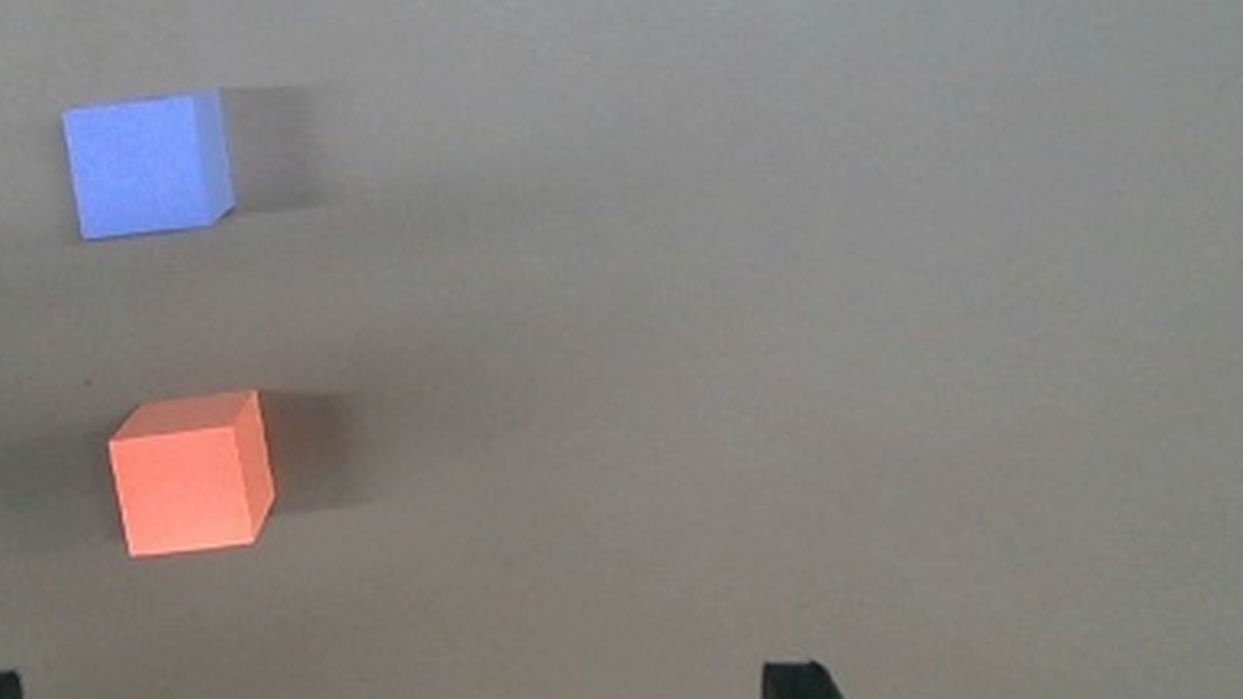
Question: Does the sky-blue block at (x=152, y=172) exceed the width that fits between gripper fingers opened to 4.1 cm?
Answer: Yes.

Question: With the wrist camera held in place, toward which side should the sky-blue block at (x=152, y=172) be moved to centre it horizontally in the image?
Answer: Right.

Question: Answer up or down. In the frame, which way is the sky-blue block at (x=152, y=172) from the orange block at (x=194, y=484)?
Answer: Up.

